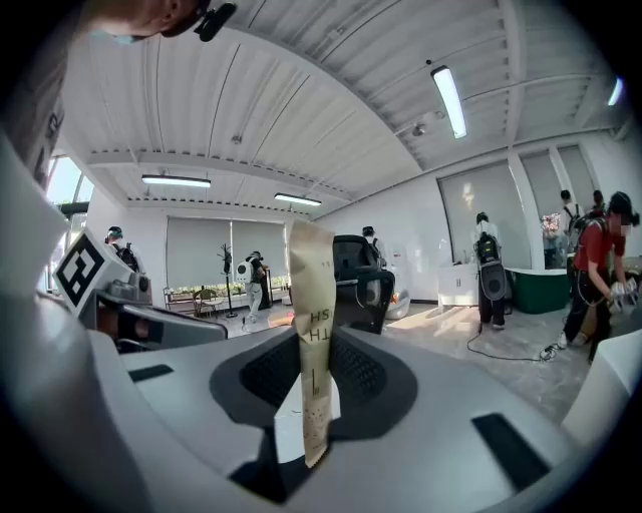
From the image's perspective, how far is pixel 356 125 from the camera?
1.687 meters

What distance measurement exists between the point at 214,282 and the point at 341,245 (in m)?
4.132

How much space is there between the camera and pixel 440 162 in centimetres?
222.9

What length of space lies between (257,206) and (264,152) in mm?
2305

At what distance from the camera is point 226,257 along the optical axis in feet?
10.549

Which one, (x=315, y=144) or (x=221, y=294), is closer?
(x=315, y=144)

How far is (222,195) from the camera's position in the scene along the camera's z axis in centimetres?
317.6

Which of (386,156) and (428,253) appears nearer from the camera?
(386,156)

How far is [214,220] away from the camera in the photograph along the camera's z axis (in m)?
3.569

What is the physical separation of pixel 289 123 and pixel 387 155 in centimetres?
179.0

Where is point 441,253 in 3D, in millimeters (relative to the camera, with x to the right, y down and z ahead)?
(2390, -20, 2520)

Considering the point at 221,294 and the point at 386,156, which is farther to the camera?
the point at 221,294

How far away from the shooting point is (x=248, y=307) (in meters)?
3.674

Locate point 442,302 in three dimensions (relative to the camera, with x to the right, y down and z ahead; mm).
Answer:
(2110, 815, 2136)

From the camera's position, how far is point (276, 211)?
4485mm

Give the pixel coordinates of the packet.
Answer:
(312, 300)

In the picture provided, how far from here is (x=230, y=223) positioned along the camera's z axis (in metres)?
3.817

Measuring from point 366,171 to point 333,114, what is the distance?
5.198ft
